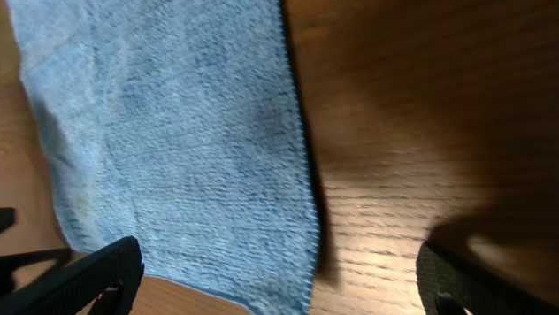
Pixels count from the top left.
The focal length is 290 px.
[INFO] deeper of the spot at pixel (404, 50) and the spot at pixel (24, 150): The spot at pixel (24, 150)
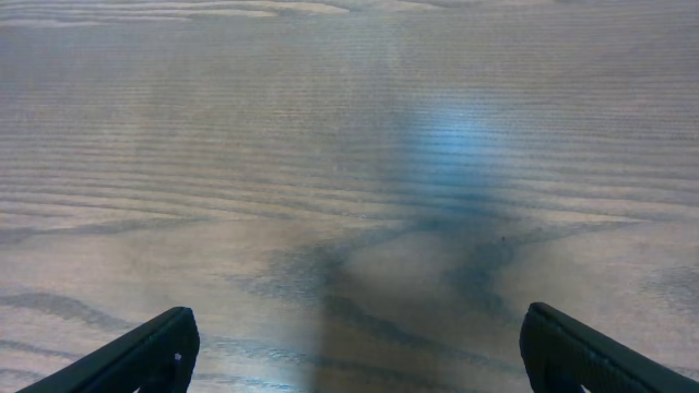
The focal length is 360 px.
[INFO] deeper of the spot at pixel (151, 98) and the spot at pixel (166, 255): The spot at pixel (151, 98)
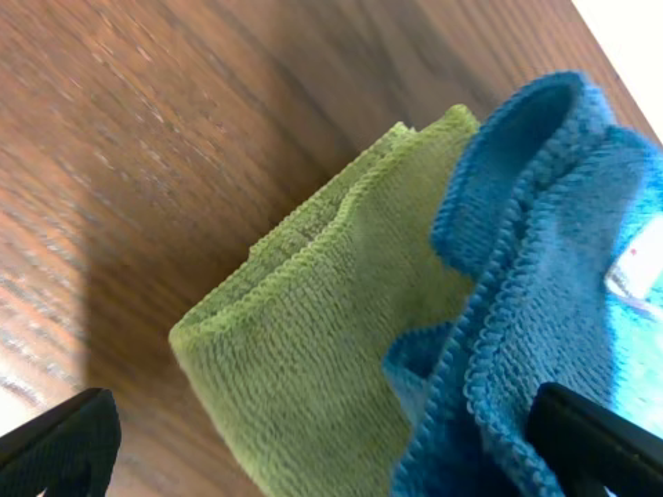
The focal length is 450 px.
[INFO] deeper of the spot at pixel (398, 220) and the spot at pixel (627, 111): The spot at pixel (627, 111)
